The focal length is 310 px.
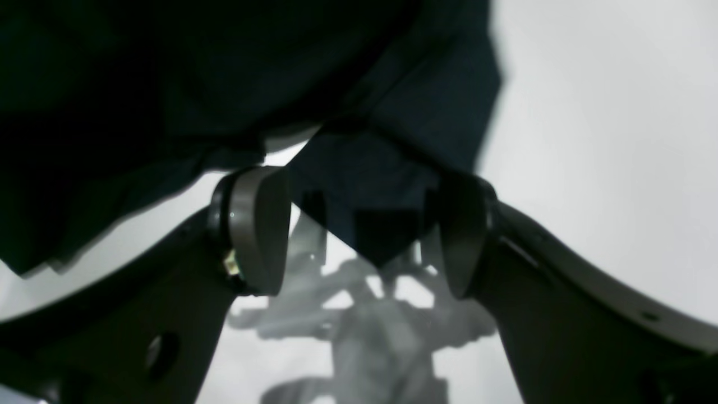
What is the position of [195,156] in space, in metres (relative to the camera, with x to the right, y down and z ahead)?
(-0.093, -0.026, 0.173)

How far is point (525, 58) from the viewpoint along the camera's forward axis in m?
0.18

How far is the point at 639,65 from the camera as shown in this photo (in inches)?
7.29

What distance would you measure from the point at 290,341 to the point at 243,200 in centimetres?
14.6

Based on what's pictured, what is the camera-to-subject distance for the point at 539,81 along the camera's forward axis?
0.18m

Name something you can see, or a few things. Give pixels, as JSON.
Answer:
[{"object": "t-shirt", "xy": [381, 213]}]

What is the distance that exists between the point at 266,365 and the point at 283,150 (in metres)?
0.14

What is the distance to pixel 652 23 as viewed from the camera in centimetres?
18.5

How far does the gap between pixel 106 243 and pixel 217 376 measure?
0.11 m

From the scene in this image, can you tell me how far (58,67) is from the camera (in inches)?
6.46

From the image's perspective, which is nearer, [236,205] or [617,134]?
[236,205]

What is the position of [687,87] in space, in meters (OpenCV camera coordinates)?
(0.203, -0.071, 0.187)

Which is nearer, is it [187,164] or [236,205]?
[236,205]

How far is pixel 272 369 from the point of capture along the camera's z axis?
196 millimetres

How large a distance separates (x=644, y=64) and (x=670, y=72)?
0.71 inches

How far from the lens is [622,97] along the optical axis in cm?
18.5

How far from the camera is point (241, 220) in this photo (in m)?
0.08
